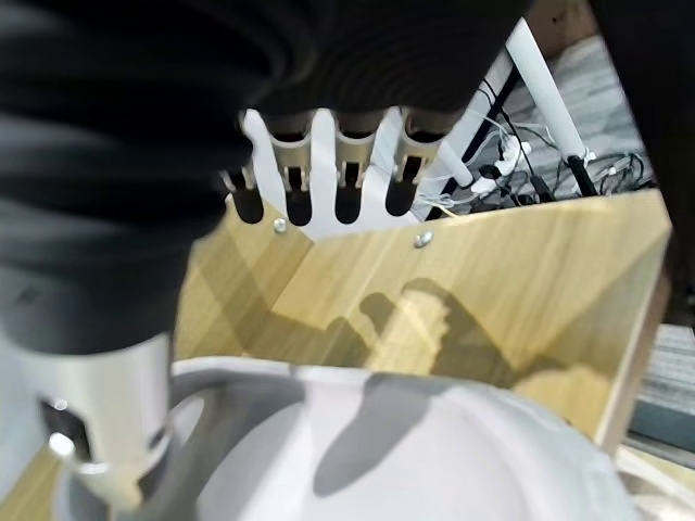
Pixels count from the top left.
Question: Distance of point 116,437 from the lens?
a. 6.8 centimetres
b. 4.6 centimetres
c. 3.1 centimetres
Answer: a. 6.8 centimetres

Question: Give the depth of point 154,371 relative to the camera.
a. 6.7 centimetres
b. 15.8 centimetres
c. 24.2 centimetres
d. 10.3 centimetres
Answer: a. 6.7 centimetres

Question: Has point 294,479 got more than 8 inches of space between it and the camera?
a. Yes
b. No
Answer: b. No

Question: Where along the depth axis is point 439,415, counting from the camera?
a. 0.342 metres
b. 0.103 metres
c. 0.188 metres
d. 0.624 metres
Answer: b. 0.103 metres

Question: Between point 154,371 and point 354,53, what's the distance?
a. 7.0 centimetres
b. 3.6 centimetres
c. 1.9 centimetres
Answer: a. 7.0 centimetres

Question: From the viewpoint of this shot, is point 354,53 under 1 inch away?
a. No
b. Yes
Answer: a. No

